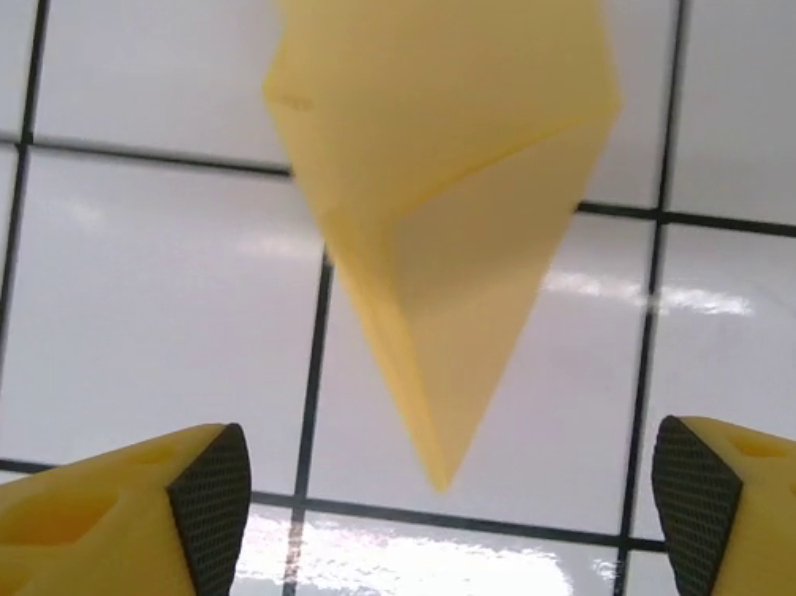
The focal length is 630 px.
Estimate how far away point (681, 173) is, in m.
0.19
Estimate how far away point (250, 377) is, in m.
0.19
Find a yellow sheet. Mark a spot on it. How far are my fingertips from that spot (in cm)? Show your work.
Where the fingertips would meet: pixel (451, 453), depth ≈ 9.3 cm
Yellow sheet: pixel (443, 94), depth ≈ 19.3 cm
Ahead = object depth − fingertip depth = 19.3 − 9.3 = 10.0 cm
Right of the fingertips ≈ 0.0 cm
Down from the fingertips ≈ -7.4 cm
Straight-line distance = √(ahead² + right² + down²) = √(10.0² + 0.0² + (-7.4)²) = 12.4 cm
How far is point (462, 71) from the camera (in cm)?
19.3
